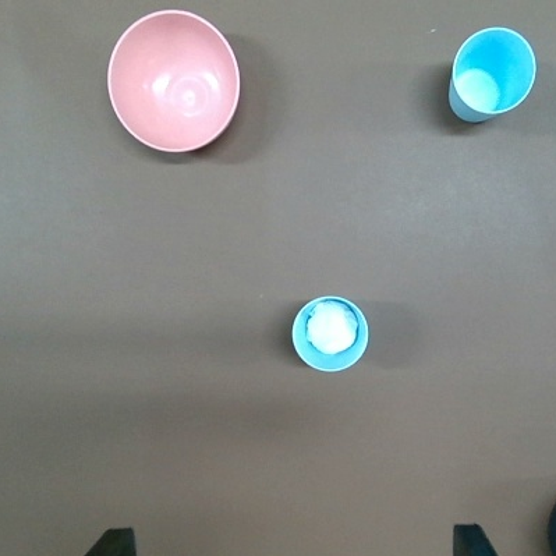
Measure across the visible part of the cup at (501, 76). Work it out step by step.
True size: about 8.2 cm
Edges: (453, 69), (533, 81)
Size in pixels = sqrt((533 - 453)^2 + (81 - 69)^2) = 81 px
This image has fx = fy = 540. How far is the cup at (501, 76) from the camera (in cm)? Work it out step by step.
Distance from the camera = focal length * true size / size in pixels = 540 * 8.2 / 81 = 54.7 cm
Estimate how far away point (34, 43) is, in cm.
58.2
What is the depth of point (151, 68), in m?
0.56
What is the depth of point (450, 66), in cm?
56.9
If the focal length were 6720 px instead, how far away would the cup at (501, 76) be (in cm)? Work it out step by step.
Distance from the camera = focal length * true size / size in pixels = 6720 * 8.2 / 81 = 680.3 cm
